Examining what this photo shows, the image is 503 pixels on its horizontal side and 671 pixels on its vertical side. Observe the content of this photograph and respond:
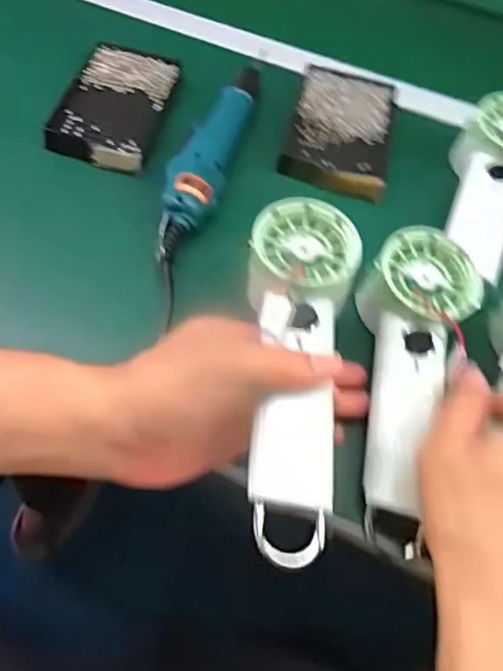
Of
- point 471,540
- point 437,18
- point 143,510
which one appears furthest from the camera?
point 437,18

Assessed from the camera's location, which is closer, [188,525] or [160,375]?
[160,375]

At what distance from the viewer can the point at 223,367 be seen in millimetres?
306

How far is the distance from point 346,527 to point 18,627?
31.5cm

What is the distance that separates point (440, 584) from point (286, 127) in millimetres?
382

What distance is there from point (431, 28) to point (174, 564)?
84.8 centimetres

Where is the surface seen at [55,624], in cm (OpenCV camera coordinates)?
(-16.8, 23.6, 53.1)

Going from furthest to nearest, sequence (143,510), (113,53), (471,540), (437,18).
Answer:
(437,18) > (143,510) > (113,53) > (471,540)

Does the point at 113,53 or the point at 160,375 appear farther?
the point at 113,53

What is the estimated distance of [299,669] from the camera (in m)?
0.533

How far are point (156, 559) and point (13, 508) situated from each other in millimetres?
139

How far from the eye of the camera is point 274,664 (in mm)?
535

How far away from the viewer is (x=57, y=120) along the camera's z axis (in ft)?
1.565

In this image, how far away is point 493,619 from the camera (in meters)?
0.292

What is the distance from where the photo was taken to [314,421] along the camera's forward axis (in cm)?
32.2

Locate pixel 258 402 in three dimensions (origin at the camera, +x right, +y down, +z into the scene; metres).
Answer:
(0.002, 0.032, 0.319)

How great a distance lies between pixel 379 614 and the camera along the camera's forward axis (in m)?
0.543

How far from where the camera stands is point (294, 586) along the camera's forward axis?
0.560 m

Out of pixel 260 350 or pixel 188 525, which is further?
pixel 188 525

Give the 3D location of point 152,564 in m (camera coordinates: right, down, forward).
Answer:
(-0.092, 0.197, 0.563)

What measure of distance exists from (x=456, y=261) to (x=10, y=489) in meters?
0.440

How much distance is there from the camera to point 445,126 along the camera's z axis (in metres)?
0.582

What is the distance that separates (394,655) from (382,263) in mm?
313
